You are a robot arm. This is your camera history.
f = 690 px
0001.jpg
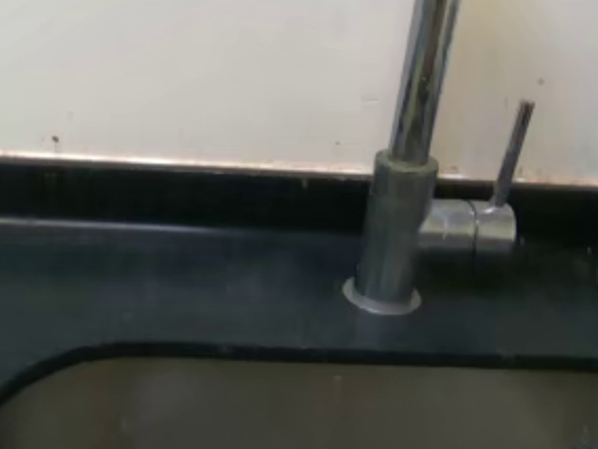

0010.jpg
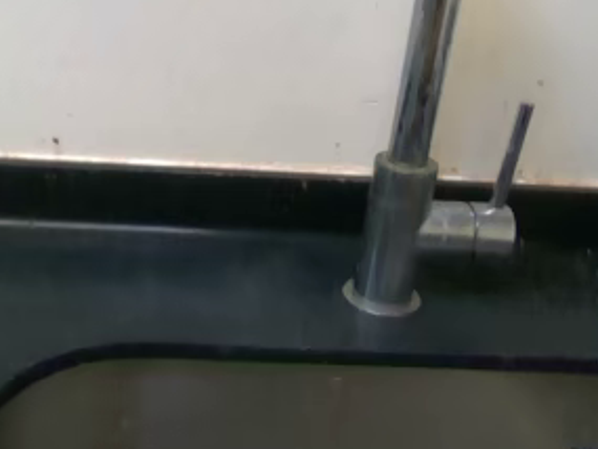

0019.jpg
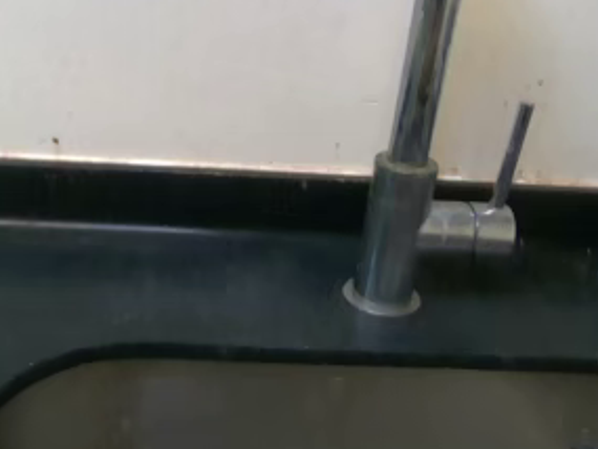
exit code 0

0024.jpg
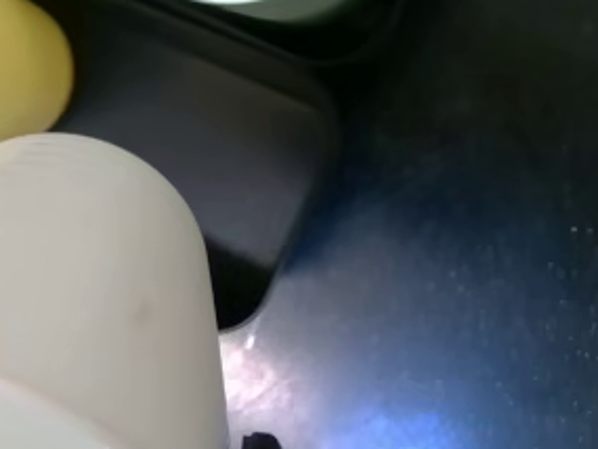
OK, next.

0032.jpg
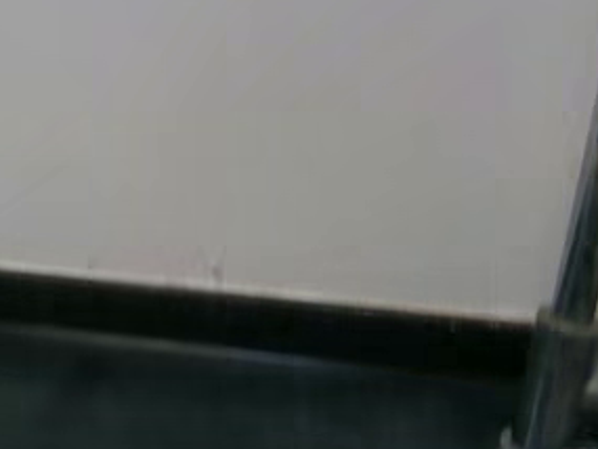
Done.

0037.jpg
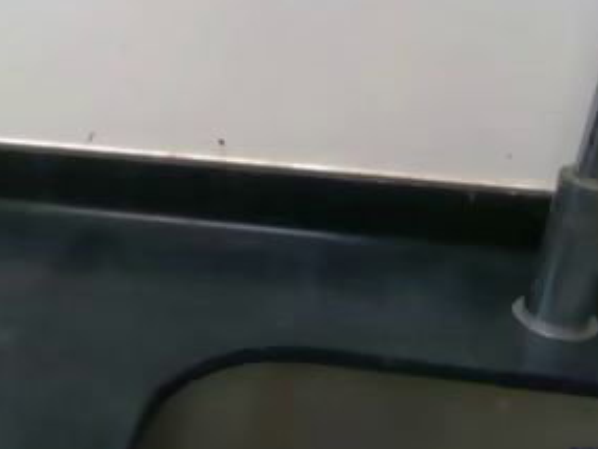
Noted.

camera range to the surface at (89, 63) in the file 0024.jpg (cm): 26.1
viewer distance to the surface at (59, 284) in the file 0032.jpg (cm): 54.4
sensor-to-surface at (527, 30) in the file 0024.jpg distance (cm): 23.4
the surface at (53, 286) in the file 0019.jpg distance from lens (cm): 43.3
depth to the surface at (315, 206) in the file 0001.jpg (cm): 52.4
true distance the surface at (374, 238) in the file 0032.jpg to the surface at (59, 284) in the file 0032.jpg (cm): 25.4
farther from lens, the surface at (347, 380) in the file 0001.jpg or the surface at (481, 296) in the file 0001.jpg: surface at (481, 296) in the file 0001.jpg
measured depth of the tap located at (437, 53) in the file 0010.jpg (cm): 37.7
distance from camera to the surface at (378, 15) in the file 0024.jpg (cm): 24.1
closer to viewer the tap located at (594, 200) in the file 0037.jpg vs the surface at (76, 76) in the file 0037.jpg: tap located at (594, 200) in the file 0037.jpg
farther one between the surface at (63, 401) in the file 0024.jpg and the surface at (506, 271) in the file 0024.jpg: surface at (506, 271) in the file 0024.jpg
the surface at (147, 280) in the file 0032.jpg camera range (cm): 55.2
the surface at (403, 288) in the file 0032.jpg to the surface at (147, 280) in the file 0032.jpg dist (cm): 20.3
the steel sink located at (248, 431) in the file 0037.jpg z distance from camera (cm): 40.9
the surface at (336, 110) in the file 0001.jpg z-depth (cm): 50.8
